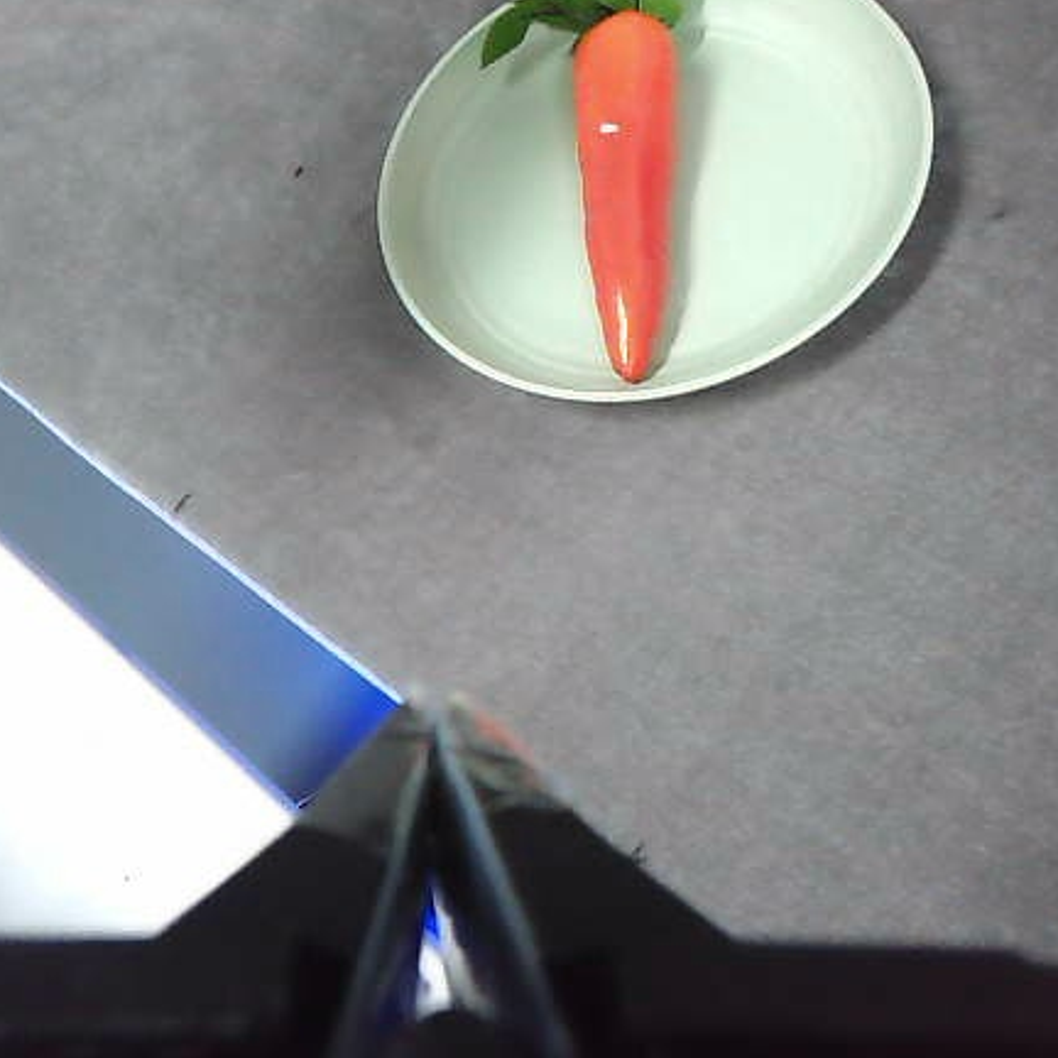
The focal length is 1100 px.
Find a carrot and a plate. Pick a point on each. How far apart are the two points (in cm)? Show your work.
Carrot: at (625, 6), depth ≈ 41.9 cm
Plate: at (804, 116), depth ≈ 40.9 cm
Gap in the image plane ≈ 7.9 cm
Depth gap = 41.9 - 40.9 = 1.0 cm
Distance = √(gap in the image plane² + depth gap²) = √(7.9² + 1.0²) = 8.0 cm
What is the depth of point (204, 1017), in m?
0.053
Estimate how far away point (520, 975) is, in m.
0.081
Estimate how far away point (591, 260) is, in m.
0.392
